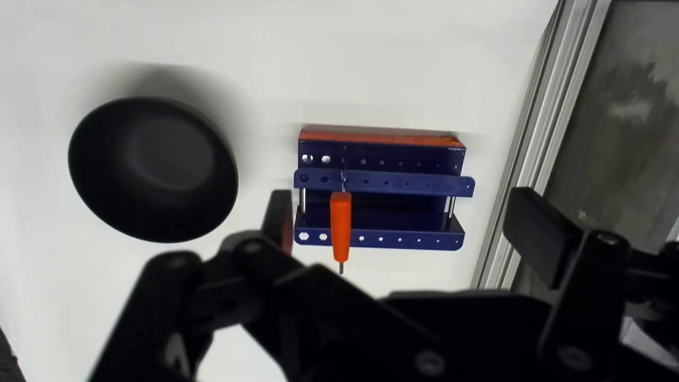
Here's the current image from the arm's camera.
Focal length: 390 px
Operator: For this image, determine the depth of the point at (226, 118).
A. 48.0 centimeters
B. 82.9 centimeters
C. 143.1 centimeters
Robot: A
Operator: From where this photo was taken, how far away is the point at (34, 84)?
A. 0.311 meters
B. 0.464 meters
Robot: B
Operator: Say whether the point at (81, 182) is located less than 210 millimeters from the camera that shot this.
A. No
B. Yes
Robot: A
